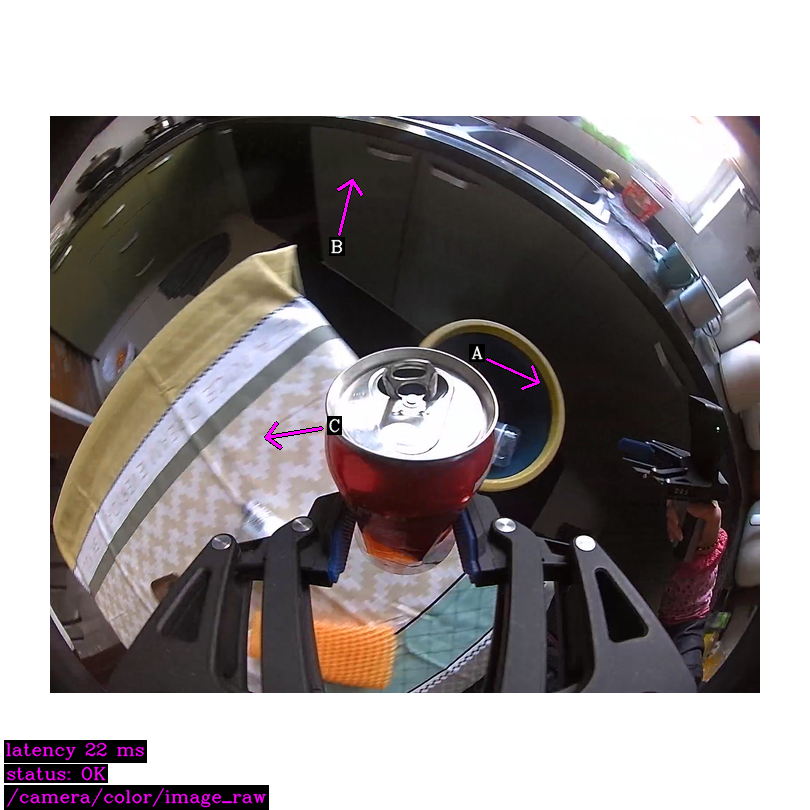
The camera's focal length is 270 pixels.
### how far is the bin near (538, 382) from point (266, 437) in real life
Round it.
0.37 m

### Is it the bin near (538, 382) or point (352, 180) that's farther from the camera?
point (352, 180)

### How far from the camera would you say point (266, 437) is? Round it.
0.24 m

